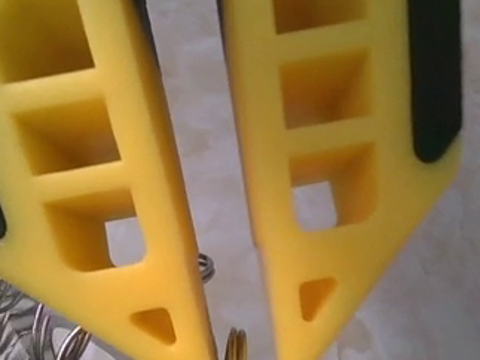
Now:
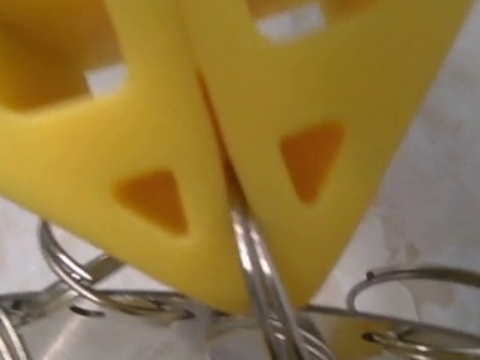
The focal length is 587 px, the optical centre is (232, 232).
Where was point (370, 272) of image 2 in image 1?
hidden
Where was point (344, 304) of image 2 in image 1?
hidden
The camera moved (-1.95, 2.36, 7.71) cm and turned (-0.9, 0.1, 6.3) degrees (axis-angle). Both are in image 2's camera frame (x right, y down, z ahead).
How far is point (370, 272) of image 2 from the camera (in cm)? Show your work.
Same point in image 1: hidden, so can't triangulate
Depth ~ 30.5 cm
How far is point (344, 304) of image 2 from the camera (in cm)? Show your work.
Same point in image 1: hidden, so can't triangulate
Depth ~ 30.1 cm
